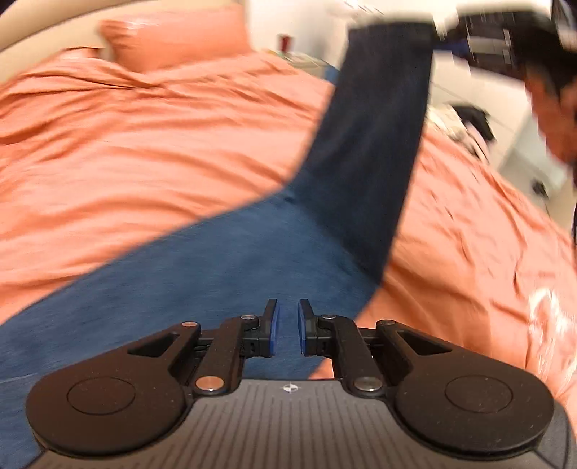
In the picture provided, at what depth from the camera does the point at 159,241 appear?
0.316 metres

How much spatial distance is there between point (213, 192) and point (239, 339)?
336mm

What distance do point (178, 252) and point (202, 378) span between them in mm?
279

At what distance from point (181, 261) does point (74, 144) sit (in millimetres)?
451

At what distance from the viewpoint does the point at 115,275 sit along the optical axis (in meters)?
0.277

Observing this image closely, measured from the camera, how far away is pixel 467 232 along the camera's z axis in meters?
0.397

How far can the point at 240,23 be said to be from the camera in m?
0.933

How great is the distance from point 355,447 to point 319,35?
2.214 metres

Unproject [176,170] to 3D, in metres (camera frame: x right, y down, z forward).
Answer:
(-0.189, -0.121, 0.413)

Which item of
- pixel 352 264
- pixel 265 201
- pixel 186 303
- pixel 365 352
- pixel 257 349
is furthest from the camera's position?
pixel 265 201

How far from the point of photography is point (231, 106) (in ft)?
1.918

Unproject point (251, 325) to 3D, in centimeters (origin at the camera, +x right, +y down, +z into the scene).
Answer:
(-1.5, 3.4, 10.4)

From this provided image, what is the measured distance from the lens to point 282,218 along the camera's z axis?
37.6 centimetres

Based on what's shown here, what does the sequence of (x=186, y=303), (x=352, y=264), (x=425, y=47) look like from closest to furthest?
1. (x=425, y=47)
2. (x=186, y=303)
3. (x=352, y=264)

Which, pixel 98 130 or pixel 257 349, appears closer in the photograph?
pixel 257 349

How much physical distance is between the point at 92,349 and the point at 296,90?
2.578 ft

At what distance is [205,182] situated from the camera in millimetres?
403

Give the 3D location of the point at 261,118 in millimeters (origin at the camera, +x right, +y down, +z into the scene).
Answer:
(-62, -277, 556)

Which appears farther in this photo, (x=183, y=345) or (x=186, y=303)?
(x=186, y=303)

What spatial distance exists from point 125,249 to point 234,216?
15.7 centimetres

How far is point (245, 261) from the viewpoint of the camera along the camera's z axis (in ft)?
1.056

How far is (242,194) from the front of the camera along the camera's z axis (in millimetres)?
395

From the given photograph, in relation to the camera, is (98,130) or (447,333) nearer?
(447,333)
